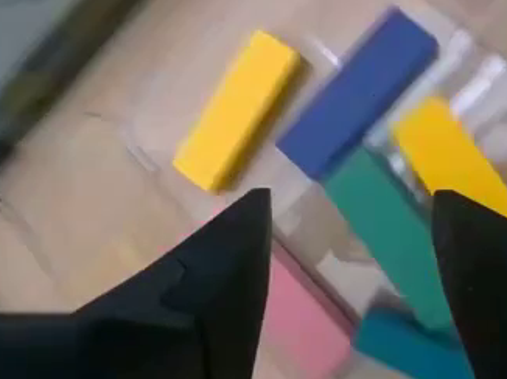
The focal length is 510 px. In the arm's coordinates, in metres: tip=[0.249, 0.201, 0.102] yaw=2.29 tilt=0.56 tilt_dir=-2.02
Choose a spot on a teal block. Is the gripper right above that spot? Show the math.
Teal block: at (367, 191)
Where the gripper would land: (386, 216)
Error right in the picture ≈ -0.008 m
Error up in the picture ≈ 0.009 m
Picture right, in the arm's axes = (cos(yaw), sin(yaw)) = (cos(2.29), sin(2.29)) = (-0.659, 0.752)
Picture up, in the arm's axes = (-sin(yaw), cos(yaw)) = (-0.752, -0.659)
Move = error right × picture right + error up × picture up = -0.008 × (-0.659, 0.752) + 0.009 × (-0.752, -0.659) = (-0.001, -0.012) m
New position = tip + move = (0.249, 0.201) + (-0.001, -0.012) = (0.248, 0.189) m
Distance to move = √((-0.001)² + (-0.012)²) = 0.012 m
Lined up (within 0.02 m)? 0.012 < 0.02, so yes
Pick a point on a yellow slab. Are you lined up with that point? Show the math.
Yellow slab: at (263, 67)
Where the gripper would land: (386, 216)
Error right in the picture ≈ -0.050 m
Error up in the picture ≈ 0.063 m
Picture right, in the arm's axes = (cos(yaw), sin(yaw)) = (cos(2.29), sin(2.29)) = (-0.659, 0.752)
Picture up, in the arm's axes = (-sin(yaw), cos(yaw)) = (-0.752, -0.659)
Move = error right × picture right + error up × picture up = -0.050 × (-0.659, 0.752) + 0.063 × (-0.752, -0.659) = (-0.014, -0.079) m
New position = tip + move = (0.249, 0.201) + (-0.014, -0.079) = (0.235, 0.122) m
Distance to move = √((-0.014)² + (-0.079)²) = 0.080 m
Lined up (within 0.02 m)? 0.080 ≥ 0.02, so no
